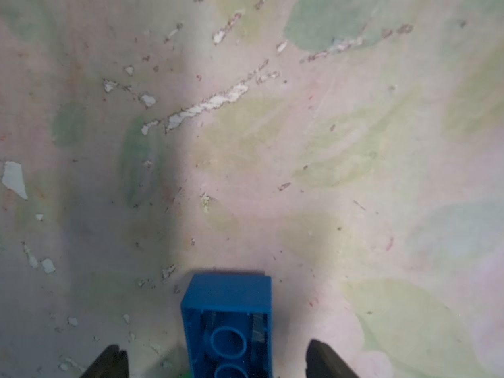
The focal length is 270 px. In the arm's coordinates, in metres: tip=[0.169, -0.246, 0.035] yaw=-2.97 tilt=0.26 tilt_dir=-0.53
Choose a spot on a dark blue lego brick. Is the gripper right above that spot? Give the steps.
Dark blue lego brick: at (227, 337)
Where the gripper would land: (217, 342)
Offset right in the picture ≈ 0.003 m
Offset up in the picture ≈ -0.001 m
Picture right, in the arm's axes = (cos(yaw), sin(yaw)) = (cos(-2.97), sin(-2.97)) = (-0.985, -0.171)
Picture up, in the arm's axes = (-sin(yaw), cos(yaw)) = (0.171, -0.985)
Move = offset right × picture right + offset up × picture up = 0.003 × (-0.985, -0.171) + (-0.001) × (0.171, -0.985) = (-0.003, 0.000) m
Target = tip + move = (0.169, -0.246) + (-0.003, 0.000) = (0.166, -0.246) m
Distance to move = √((-0.003)² + 0.000²) = 0.003 m
Lined up (within 0.02 m)? 0.003 < 0.02, so yes
